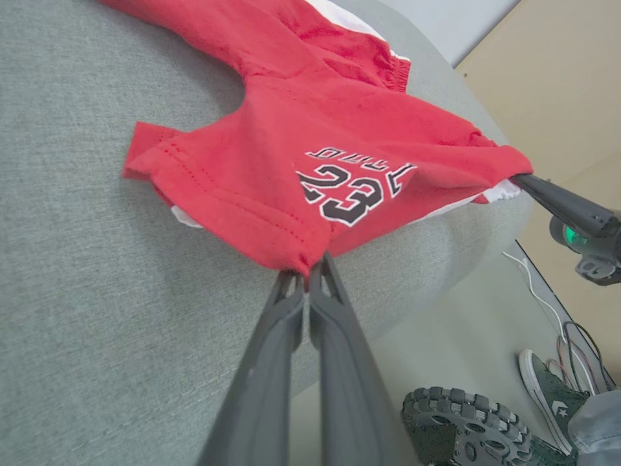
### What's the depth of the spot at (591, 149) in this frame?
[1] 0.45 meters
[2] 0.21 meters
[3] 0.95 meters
3

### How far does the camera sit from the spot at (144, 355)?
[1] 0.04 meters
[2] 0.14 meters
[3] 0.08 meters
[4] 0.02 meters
2

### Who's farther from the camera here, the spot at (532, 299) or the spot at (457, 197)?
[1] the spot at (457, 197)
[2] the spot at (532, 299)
2

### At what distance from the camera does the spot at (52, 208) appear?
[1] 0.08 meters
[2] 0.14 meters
2

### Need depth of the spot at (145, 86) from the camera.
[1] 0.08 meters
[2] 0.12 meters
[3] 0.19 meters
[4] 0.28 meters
3

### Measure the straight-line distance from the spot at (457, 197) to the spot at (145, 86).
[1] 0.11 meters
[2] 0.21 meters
2

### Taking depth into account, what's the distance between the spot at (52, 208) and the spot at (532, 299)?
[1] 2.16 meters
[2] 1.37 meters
2

